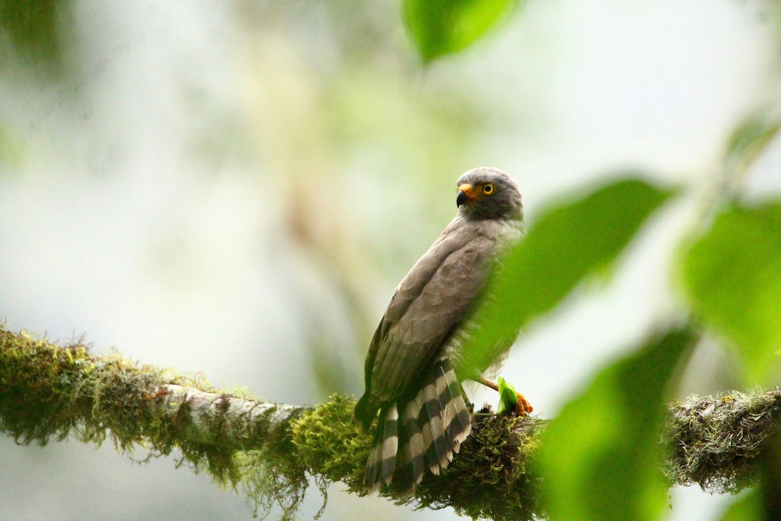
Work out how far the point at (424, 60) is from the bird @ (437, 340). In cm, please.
Looks like 65.1 cm.

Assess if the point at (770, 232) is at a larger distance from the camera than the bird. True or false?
False

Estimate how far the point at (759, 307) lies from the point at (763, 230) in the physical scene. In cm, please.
Close to 3.4 cm.

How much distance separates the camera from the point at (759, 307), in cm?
44.4 cm from the camera.

